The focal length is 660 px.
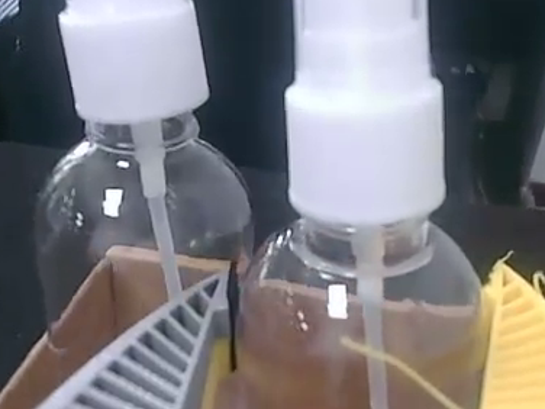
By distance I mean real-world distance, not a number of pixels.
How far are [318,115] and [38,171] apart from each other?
0.246 m

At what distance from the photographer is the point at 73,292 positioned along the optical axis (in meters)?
0.135

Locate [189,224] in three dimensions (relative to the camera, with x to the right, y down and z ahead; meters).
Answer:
(-0.016, 0.004, 0.131)

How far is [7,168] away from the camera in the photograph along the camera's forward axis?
0.313 metres

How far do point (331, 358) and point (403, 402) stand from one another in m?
0.014

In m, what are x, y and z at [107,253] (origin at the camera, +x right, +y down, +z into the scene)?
(-0.032, 0.009, 0.130)

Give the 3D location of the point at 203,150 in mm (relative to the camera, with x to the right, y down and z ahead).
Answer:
(-14, -11, 134)

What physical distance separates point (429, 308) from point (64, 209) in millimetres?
71

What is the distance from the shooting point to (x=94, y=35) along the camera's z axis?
0.367 ft

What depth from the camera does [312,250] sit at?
0.108 metres

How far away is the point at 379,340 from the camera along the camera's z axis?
0.347ft

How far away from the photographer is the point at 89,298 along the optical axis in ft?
0.446

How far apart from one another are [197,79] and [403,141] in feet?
0.146

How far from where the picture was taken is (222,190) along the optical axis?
13.5 cm

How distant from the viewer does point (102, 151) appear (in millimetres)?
127

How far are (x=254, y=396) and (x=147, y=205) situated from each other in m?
0.040

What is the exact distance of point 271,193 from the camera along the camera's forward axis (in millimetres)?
334
